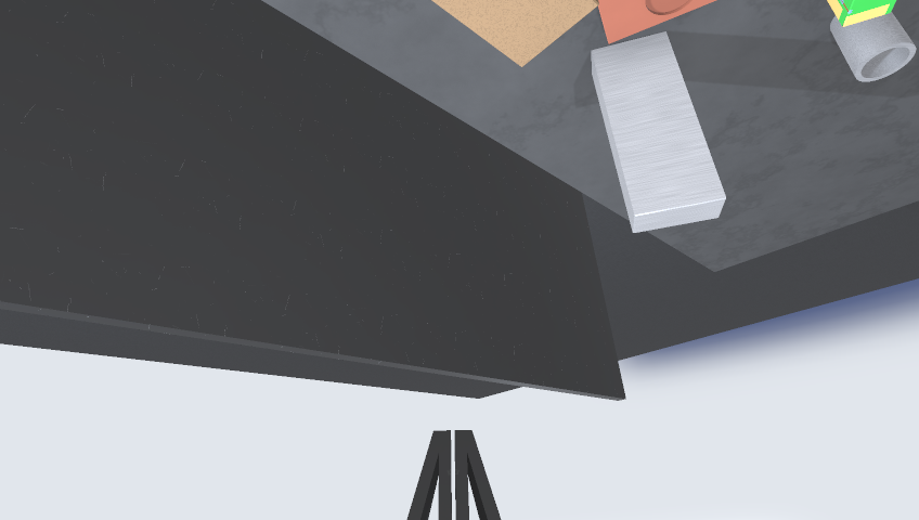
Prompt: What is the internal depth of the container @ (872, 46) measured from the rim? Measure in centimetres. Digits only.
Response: 5.9

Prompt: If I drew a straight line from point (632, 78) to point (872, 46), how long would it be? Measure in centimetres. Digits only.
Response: 20.7

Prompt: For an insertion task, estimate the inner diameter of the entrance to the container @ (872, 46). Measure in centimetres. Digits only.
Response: 3.6

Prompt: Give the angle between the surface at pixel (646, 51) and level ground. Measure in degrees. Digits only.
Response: 90

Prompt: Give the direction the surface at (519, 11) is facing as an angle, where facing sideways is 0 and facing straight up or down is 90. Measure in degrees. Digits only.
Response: 90

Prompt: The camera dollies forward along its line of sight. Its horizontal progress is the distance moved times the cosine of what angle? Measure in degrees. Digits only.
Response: 26

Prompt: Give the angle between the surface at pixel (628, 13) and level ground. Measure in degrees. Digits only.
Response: 0

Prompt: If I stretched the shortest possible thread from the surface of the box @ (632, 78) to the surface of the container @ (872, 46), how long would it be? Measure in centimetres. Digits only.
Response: 15.6

